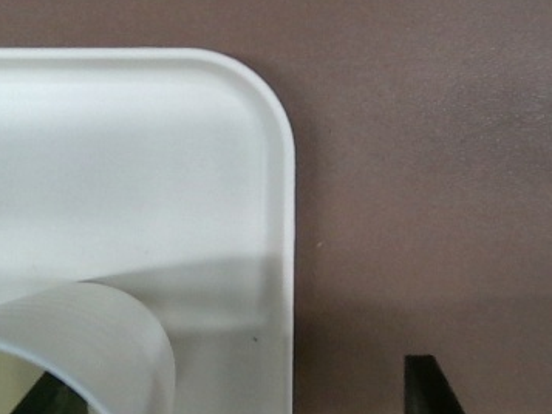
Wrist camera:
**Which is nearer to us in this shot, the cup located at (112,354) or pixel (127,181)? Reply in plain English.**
Between the cup located at (112,354) and pixel (127,181), the one more in the foreground is the cup located at (112,354).

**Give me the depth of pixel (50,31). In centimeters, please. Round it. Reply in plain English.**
The z-distance from the camera to pixel (50,31) is 19 cm.

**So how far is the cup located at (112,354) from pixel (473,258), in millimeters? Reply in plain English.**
A straight line from the cup located at (112,354) to pixel (473,258) would be 119 mm long.

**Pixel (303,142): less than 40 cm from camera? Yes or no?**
yes

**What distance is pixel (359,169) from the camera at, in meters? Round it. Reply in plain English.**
The estimated depth of pixel (359,169) from the camera is 0.20 m.

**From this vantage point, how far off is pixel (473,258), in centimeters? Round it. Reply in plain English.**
Looking through the camera, pixel (473,258) is about 20 cm away.

